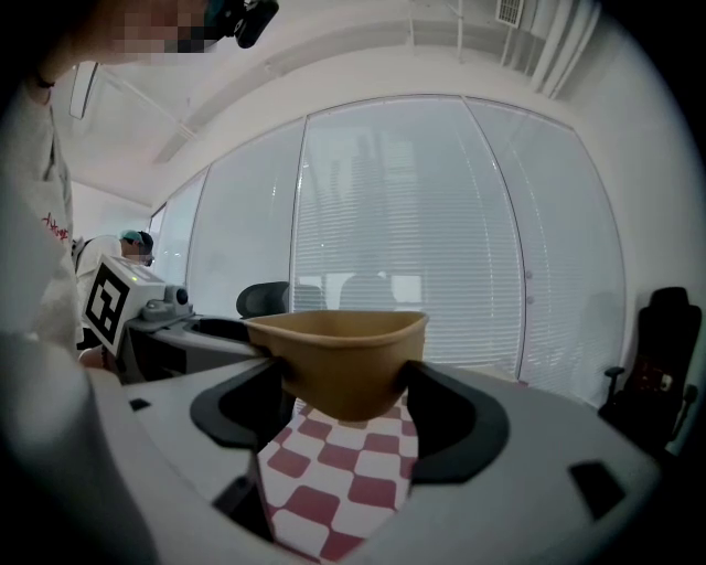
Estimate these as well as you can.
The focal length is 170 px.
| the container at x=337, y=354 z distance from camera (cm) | 6.1 |
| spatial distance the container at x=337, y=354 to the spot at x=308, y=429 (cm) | 48.0 |
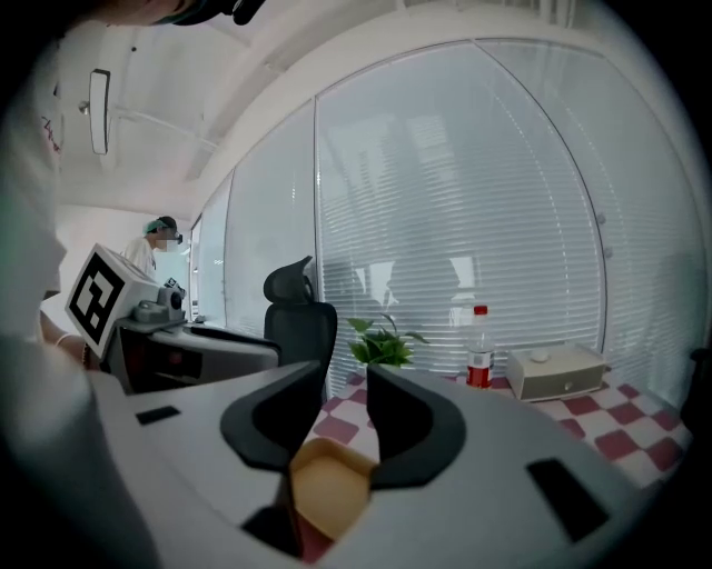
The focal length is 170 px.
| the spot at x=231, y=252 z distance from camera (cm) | 118.5 |
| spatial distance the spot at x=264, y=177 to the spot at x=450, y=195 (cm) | 117.2 |
